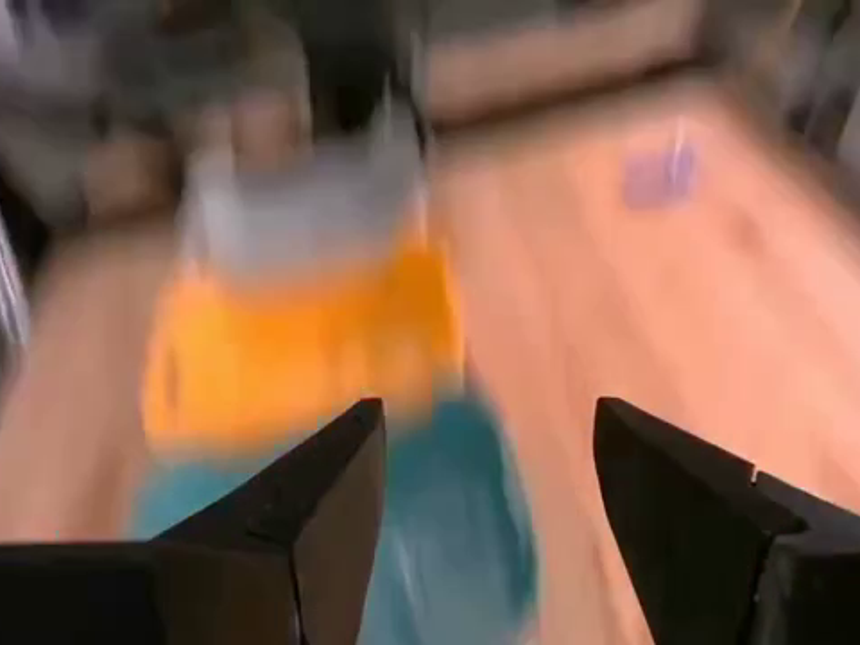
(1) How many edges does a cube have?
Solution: A cube has 12 edges.
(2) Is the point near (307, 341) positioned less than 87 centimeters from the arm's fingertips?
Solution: yes
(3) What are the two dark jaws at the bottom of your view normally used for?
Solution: Gripping and holding objects.
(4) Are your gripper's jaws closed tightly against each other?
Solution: No, they're apart.
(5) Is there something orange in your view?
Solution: Yes, there is.
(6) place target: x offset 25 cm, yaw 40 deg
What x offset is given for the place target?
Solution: 25 cm
